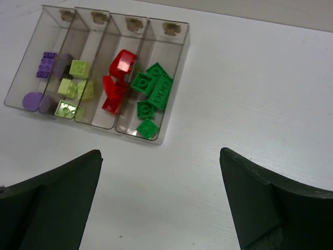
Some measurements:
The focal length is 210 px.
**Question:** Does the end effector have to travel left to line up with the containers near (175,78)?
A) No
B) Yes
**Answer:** A

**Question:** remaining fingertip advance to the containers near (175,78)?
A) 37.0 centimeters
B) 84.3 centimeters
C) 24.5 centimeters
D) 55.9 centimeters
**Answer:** C

